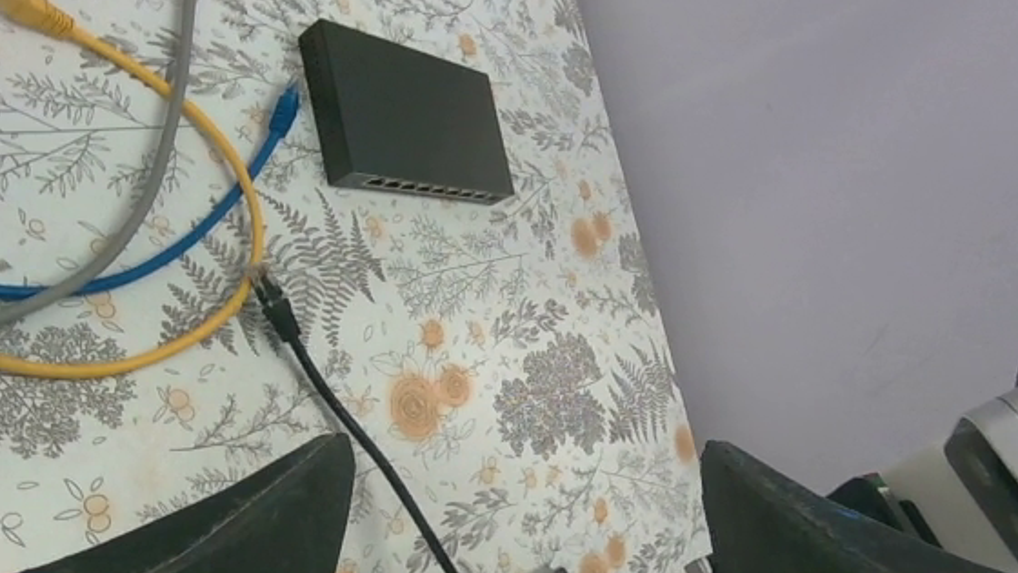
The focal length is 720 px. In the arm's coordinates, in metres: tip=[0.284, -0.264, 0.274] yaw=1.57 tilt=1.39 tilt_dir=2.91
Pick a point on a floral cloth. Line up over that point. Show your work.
Floral cloth: at (491, 341)
Going straight down, the gripper lands at: (53, 556)
Gap right in the image ≈ 0.250 m
Gap up in the image ≈ 0.188 m
Image right, in the arm's axes = (cos(yaw), sin(yaw)) = (cos(1.57), sin(1.57)) = (0.001, 1.000)
Image up, in the arm's axes = (-sin(yaw), cos(yaw)) = (-1.000, 0.001)
Move = gap right · image right + gap up · image up = 0.250 · (0.001, 1.000) + 0.188 · (-1.000, 0.001) = (-0.188, 0.250) m
Target = tip + move = (0.284, -0.264) + (-0.188, 0.250) = (0.096, -0.014) m
Distance to move = √((-0.188)² + 0.250²) = 0.313 m
Already lined up (within 0.02 m)? 0.313 ≥ 0.02, so no
